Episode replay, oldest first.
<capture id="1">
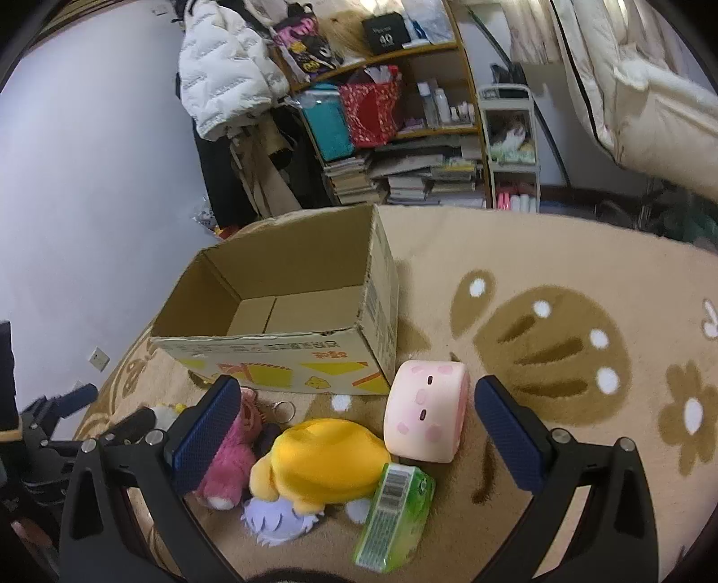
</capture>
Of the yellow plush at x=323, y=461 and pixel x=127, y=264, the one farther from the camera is pixel x=127, y=264.
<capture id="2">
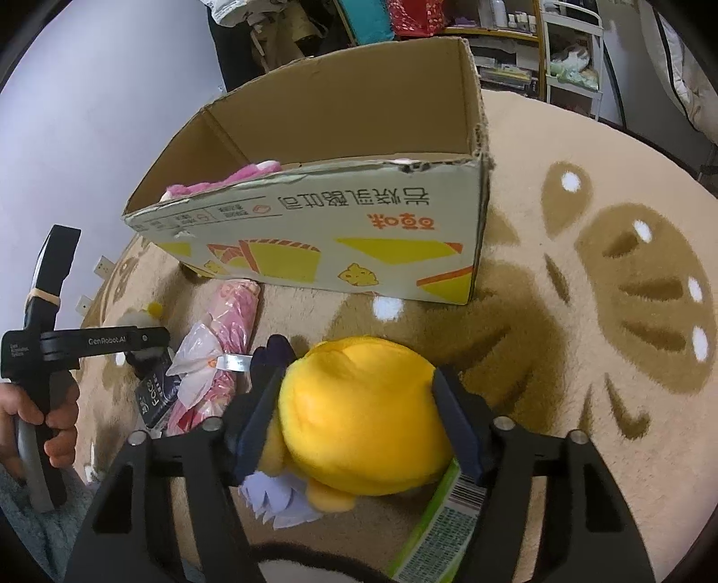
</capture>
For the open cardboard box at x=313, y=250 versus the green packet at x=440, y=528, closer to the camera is the green packet.
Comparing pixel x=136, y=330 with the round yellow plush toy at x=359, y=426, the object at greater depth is pixel x=136, y=330.
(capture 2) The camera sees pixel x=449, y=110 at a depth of 16.7 centimetres.
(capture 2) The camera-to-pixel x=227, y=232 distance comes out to 13.7 centimetres.
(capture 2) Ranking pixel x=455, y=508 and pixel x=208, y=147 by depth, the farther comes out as pixel x=208, y=147.
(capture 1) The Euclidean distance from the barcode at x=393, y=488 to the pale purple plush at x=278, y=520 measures 9.1 centimetres.
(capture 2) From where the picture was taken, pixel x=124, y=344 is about 15.3 centimetres away.
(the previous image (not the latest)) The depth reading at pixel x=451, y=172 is 95.5 centimetres.
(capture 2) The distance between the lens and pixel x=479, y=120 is 7.3 centimetres.
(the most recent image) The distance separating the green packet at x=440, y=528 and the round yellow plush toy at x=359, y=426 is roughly 5.4 centimetres.
